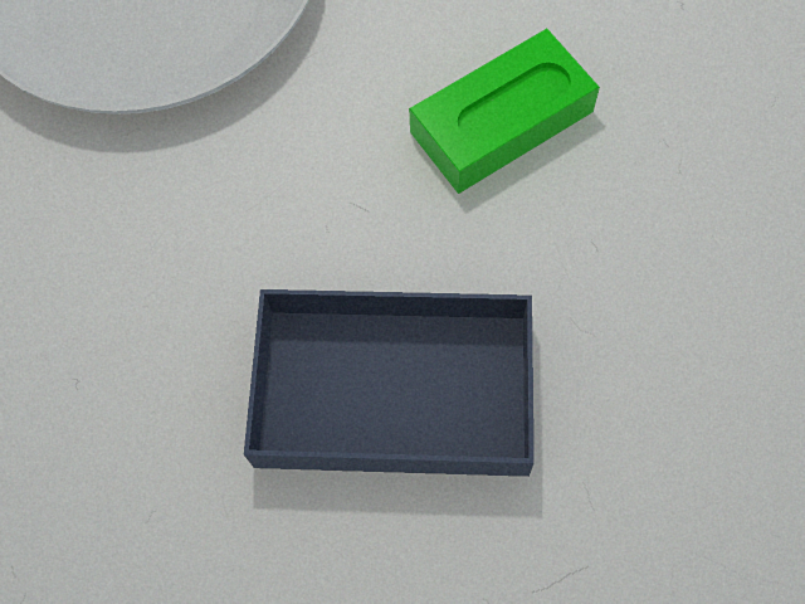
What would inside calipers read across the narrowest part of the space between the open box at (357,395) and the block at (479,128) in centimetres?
approximately 6.3 centimetres
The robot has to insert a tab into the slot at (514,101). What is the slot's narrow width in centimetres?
approximately 2.1 centimetres
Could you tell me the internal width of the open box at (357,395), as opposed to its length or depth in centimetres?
approximately 7.0 centimetres
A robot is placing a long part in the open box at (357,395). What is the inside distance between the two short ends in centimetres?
approximately 11.5 centimetres
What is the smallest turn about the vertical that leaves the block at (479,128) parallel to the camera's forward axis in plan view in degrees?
approximately 61 degrees
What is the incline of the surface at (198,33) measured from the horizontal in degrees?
approximately 0 degrees
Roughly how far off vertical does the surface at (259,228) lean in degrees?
approximately 90 degrees
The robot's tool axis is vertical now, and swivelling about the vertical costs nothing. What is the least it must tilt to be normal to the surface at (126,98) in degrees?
approximately 25 degrees
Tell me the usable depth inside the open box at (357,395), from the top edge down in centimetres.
approximately 2.3 centimetres
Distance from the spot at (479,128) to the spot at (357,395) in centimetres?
approximately 14.0 centimetres
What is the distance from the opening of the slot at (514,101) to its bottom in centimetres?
approximately 0.4 centimetres
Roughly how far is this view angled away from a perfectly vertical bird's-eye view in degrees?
approximately 22 degrees
